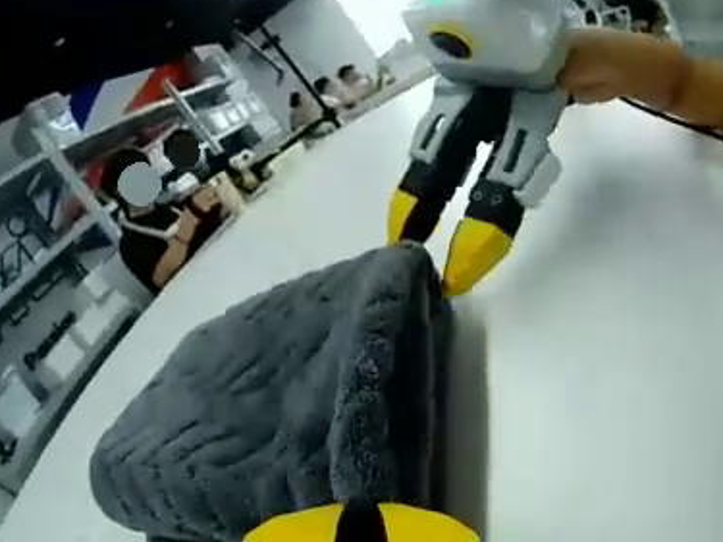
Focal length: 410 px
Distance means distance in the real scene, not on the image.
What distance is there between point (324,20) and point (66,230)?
184.7 in.
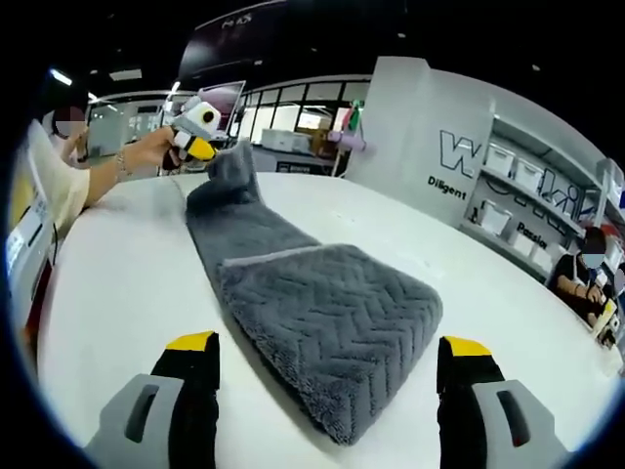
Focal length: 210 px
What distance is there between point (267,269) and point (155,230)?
8.7 in.
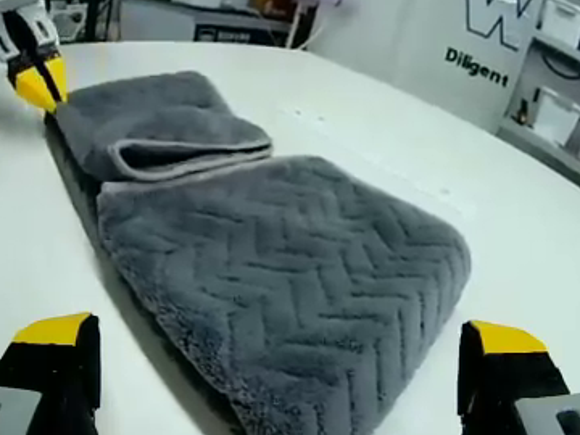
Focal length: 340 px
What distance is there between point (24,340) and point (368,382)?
4.7 in.
